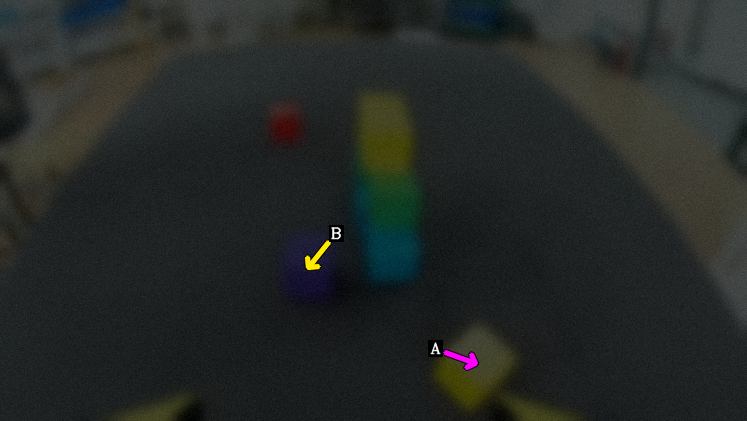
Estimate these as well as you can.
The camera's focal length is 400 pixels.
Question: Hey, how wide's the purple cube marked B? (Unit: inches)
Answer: 1.2

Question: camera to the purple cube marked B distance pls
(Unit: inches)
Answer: 9.3

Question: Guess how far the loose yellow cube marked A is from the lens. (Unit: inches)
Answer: 7.6

